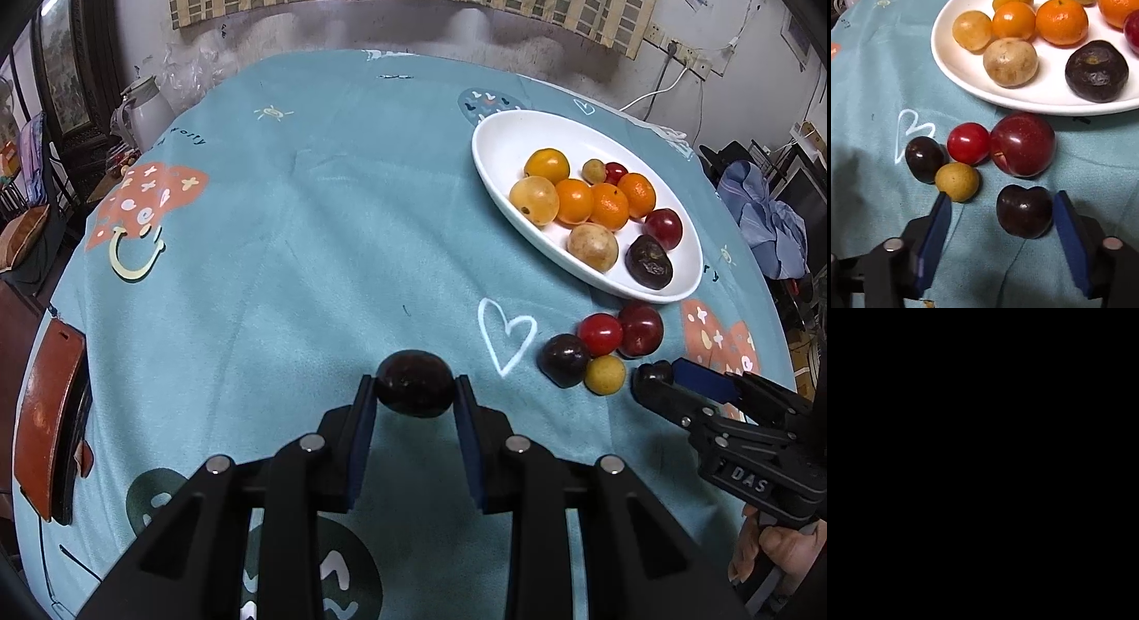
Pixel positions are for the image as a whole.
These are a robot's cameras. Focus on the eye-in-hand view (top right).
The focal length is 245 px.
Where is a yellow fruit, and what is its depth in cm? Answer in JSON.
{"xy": [957, 181], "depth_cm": 14.1}
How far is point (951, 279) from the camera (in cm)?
12.8
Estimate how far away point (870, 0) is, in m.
0.404
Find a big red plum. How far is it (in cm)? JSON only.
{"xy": [1022, 143], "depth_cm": 13.2}
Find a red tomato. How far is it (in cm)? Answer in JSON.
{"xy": [968, 143], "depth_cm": 15.0}
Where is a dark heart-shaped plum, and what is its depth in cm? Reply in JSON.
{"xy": [1025, 214], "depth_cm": 12.0}
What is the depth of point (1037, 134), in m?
0.133
